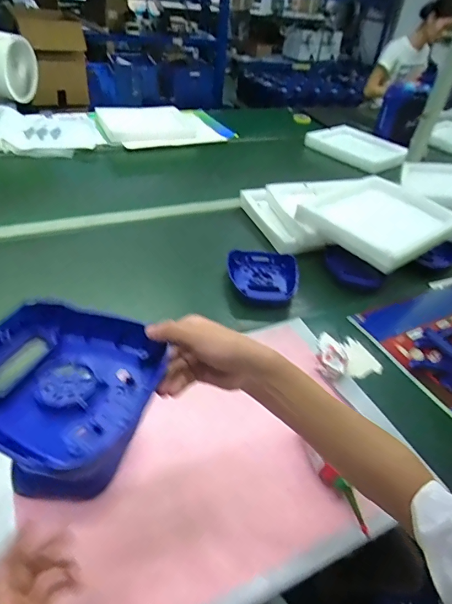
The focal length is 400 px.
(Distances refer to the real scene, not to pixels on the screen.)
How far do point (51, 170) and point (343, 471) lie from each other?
4.564ft

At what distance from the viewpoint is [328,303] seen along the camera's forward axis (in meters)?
1.08

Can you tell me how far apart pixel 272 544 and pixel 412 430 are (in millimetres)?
331

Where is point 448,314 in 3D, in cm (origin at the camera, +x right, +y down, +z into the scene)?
(55.0, 3.1, 97.5)

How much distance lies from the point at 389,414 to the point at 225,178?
4.072ft

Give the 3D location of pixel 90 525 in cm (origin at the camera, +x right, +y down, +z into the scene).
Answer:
(-17.2, 28.4, 50.2)

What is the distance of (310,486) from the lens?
22.60 inches

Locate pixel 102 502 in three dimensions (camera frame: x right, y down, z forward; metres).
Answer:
(-0.164, 0.267, 0.527)

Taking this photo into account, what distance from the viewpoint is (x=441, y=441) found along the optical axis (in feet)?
2.24

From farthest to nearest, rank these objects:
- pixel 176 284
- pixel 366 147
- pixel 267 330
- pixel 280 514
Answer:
pixel 366 147, pixel 176 284, pixel 267 330, pixel 280 514

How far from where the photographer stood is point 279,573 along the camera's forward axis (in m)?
0.50

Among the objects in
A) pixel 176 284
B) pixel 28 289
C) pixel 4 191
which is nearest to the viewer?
pixel 28 289

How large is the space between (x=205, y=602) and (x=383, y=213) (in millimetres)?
1248

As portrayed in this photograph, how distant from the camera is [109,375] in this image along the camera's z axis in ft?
1.31

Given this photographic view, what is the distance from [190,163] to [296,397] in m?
1.42

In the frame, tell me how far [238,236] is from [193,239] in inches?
5.54

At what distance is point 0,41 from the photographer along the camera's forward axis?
1.50m

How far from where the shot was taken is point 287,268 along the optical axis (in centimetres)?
101.2

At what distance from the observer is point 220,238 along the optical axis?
4.018 ft

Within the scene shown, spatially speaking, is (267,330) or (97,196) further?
(97,196)

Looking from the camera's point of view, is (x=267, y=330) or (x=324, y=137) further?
(x=324, y=137)

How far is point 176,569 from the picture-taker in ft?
1.59

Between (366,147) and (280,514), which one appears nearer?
(280,514)
